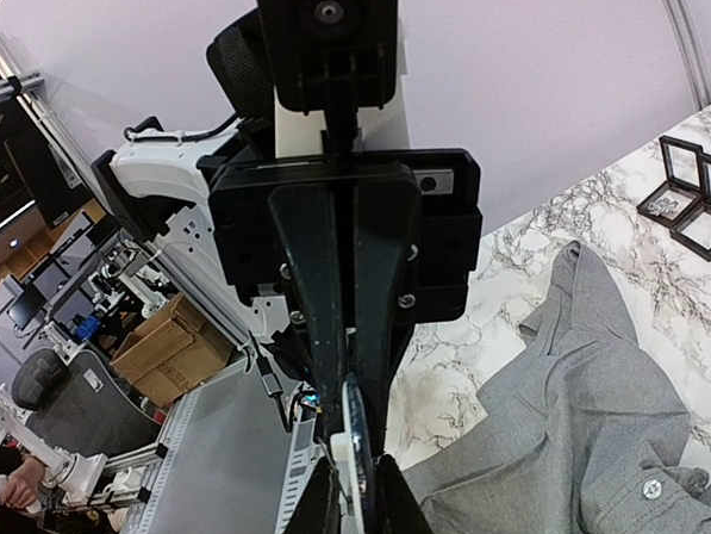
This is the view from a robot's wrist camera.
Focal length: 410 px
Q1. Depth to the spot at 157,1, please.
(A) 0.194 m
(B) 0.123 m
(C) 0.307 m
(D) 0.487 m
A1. D

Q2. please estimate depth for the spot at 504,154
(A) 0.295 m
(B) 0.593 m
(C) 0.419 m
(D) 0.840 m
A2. B

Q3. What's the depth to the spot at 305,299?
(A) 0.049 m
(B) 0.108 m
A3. B

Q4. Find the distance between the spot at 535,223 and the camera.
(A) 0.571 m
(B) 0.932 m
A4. A

